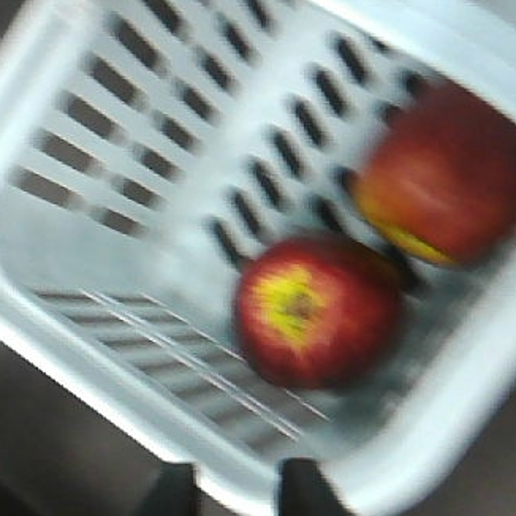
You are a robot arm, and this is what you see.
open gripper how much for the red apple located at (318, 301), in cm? about 6.8cm
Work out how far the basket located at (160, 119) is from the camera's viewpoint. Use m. about 0.344m
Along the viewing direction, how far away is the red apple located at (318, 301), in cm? about 31.0cm
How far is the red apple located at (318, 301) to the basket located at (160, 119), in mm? about 109mm
